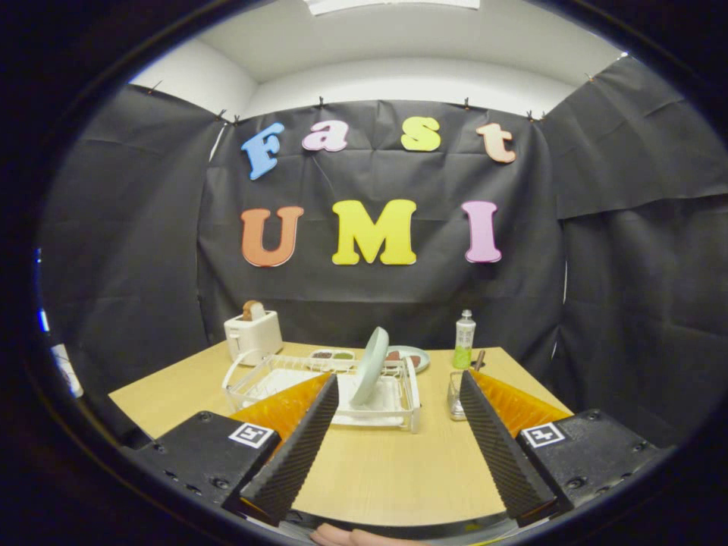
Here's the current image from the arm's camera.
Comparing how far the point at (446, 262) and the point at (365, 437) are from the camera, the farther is the point at (446, 262).
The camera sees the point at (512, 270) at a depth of 36.3 inches.
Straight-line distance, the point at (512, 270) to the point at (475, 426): 40.0 inches.
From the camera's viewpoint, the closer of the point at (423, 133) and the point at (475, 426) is the point at (475, 426).
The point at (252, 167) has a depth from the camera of 41.3 inches.
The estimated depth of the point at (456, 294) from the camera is 37.6 inches.
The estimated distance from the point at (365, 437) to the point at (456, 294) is 29.7 inches.
